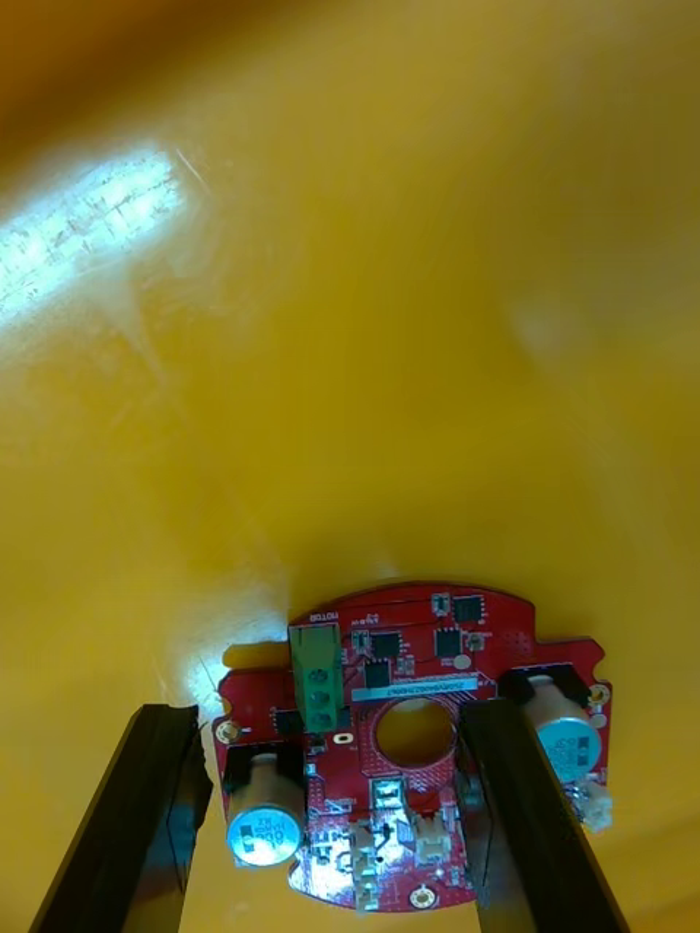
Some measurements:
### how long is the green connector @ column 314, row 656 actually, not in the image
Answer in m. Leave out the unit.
0.020

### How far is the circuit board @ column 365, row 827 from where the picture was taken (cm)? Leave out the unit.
13.4

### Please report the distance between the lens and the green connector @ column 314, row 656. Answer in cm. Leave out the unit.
11.4

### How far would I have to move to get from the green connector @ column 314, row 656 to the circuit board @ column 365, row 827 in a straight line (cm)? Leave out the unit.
5.4

